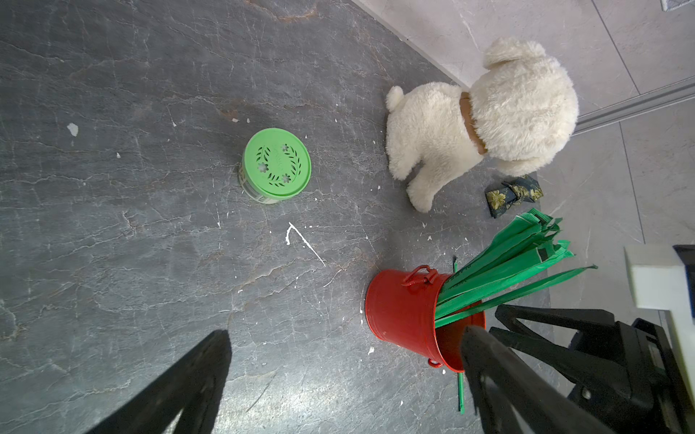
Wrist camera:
Question: Excluding the object nearer the left edge of the view, which one remains, the white plush dog or the green-lidded jar?
Answer: the white plush dog

Question: Would rotating the camera to the left push the white plush dog further from the centre of view?
Answer: yes

Question: Which direction, left or right, do you sweep the green-lidded jar to get it farther from the gripper, as the camera sees it?
Answer: left

